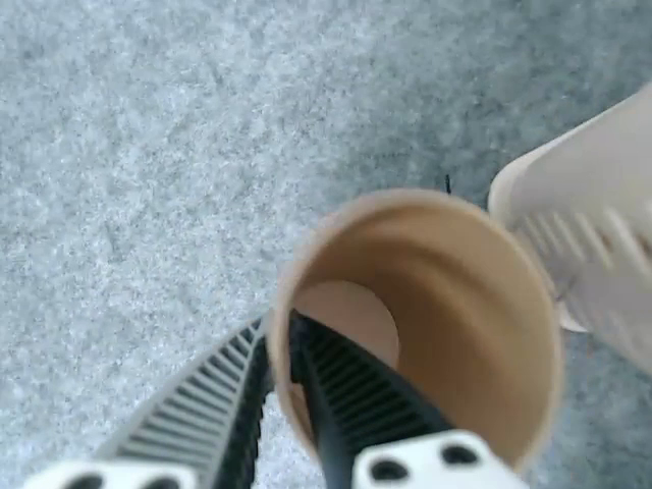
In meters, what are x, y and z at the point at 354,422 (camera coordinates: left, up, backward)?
(-0.006, -0.034, -0.089)

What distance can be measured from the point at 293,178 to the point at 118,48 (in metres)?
0.107

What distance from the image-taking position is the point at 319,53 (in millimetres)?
202

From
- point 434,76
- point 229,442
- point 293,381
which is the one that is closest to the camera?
point 229,442

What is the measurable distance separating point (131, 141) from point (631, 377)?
0.795 feet

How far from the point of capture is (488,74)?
18.8cm

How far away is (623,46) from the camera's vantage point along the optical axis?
0.177 meters

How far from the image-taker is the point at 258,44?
0.207 meters

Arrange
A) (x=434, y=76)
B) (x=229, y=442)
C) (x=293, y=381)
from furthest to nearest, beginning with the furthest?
(x=434, y=76)
(x=293, y=381)
(x=229, y=442)

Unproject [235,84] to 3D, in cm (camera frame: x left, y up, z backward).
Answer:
(4.0, 7.3, -21.1)

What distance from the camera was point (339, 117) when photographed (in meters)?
0.202

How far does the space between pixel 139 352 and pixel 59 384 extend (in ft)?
0.168

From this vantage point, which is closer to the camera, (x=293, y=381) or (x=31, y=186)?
(x=293, y=381)

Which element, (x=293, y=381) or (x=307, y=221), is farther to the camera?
(x=307, y=221)

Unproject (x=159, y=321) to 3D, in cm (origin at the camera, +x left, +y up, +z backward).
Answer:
(8.1, -3.8, -22.6)

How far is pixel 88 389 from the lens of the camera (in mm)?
237

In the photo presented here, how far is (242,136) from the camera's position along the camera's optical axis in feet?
0.693

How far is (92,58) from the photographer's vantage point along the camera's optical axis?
22.5 cm

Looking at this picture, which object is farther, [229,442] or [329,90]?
[329,90]

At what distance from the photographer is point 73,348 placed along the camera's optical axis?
238 millimetres

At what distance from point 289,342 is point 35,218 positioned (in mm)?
185

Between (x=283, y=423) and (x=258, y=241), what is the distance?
0.085m

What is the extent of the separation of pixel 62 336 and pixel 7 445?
2.95 inches
